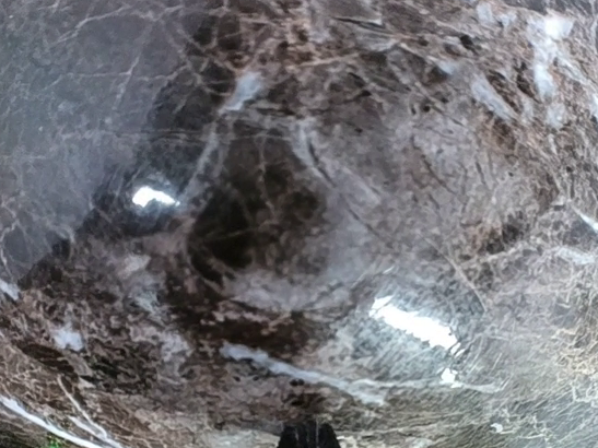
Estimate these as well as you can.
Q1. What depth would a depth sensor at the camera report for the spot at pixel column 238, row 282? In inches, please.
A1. 3.0 in

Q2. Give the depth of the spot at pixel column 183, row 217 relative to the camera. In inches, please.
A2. 2.7 in

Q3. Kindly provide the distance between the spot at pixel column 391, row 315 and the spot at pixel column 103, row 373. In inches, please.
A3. 2.9 in

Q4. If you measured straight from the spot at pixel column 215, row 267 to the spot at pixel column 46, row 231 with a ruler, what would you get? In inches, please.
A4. 1.5 in

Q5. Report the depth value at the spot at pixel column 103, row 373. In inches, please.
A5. 3.3 in

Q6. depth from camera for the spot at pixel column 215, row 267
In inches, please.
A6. 2.9 in

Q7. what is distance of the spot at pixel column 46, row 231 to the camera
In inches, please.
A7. 2.7 in

